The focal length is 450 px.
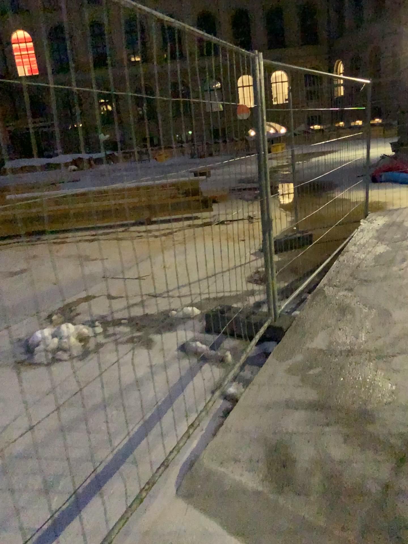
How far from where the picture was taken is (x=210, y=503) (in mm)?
1874

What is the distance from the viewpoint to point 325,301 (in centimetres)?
368

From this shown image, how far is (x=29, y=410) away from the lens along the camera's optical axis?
266 centimetres

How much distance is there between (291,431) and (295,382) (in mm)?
434

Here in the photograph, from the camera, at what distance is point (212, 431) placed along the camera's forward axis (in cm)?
231

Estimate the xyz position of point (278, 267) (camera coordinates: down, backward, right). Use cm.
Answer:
(1, -341, 57)

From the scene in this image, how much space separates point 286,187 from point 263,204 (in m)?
1.11

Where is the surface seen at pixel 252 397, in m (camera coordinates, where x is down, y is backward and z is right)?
(0.74, -2.54, 0.28)

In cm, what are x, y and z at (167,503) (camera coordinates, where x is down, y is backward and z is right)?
(101, -191, -15)

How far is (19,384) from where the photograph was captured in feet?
7.13

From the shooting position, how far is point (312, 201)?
4059 millimetres

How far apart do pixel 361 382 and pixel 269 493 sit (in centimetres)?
95

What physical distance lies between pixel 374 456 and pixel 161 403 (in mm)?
976

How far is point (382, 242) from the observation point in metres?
4.76

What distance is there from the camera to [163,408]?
210 centimetres

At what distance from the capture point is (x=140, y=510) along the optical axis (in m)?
1.84

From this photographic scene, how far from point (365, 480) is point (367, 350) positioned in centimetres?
110
